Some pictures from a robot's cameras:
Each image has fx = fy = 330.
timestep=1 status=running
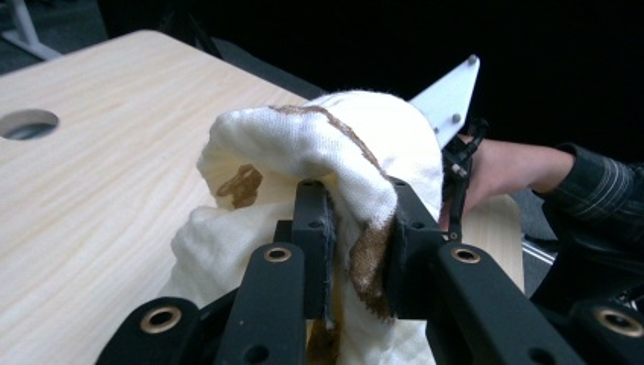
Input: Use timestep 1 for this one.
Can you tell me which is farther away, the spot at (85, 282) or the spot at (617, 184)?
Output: the spot at (617, 184)
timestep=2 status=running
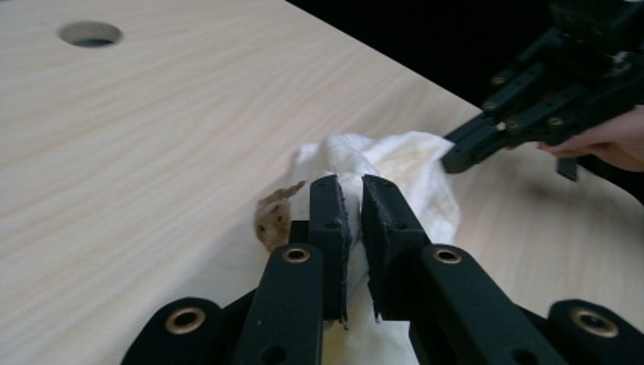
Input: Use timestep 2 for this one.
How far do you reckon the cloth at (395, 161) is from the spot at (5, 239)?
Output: approximately 21.2 cm
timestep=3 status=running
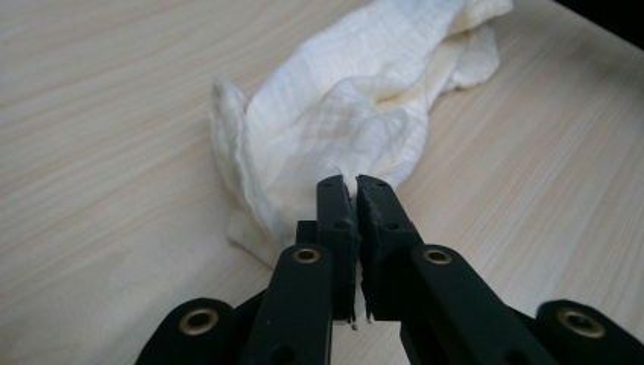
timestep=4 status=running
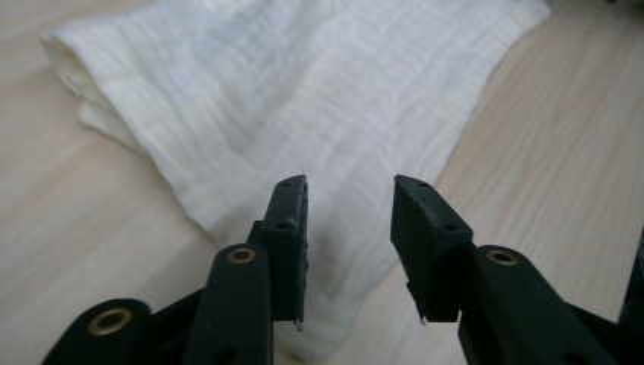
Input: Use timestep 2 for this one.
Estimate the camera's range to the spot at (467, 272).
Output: approximately 6.7 cm
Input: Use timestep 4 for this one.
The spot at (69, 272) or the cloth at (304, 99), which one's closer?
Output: the spot at (69, 272)
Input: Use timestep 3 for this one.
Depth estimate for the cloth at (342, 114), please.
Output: approximately 15.6 cm
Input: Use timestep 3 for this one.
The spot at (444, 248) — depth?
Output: approximately 7.5 cm
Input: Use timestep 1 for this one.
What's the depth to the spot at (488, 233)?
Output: approximately 37.9 cm
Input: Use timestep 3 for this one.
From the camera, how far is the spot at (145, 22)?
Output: approximately 22.5 cm
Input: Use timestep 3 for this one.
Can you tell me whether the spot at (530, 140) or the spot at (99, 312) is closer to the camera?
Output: the spot at (99, 312)
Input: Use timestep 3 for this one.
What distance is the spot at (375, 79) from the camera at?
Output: approximately 18.1 cm
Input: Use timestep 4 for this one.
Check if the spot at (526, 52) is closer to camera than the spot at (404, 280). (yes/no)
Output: no
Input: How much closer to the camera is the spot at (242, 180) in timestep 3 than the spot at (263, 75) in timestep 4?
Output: 3.6 cm
